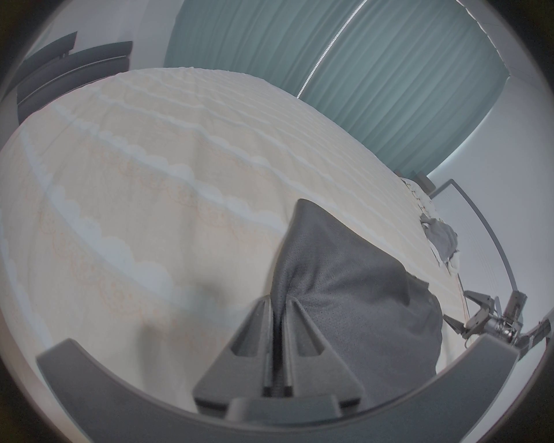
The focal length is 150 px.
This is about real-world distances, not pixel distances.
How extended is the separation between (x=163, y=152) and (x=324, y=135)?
472 mm

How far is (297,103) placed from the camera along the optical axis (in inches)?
26.56

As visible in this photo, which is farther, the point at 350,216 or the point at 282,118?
the point at 282,118

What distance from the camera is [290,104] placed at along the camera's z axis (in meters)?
0.548

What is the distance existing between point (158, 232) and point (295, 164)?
0.621 ft

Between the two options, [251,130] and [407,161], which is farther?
[407,161]

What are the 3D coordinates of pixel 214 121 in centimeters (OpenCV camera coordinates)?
(-8.9, -14.3, 17.9)

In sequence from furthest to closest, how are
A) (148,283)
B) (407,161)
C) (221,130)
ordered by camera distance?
(407,161) > (221,130) > (148,283)

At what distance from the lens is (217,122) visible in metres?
0.181

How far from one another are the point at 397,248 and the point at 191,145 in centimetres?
36.7

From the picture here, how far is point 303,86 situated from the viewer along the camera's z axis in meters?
1.065

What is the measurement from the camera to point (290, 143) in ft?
0.822

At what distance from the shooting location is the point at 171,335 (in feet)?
0.181

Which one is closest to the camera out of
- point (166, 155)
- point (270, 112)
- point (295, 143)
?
point (166, 155)

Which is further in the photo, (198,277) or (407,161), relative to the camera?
(407,161)

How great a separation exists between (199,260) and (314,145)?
1.080 feet

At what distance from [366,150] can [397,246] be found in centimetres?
94.2

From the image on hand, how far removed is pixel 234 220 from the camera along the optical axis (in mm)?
112

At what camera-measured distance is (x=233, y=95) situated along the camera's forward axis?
0.974 ft

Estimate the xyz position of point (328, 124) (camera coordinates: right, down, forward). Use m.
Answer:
(0.275, -0.522, 0.689)

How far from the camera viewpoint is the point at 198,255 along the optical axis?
0.086 metres

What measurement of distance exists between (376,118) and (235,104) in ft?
5.049

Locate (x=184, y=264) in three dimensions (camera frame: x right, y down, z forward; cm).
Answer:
(-5.4, 2.5, 7.8)
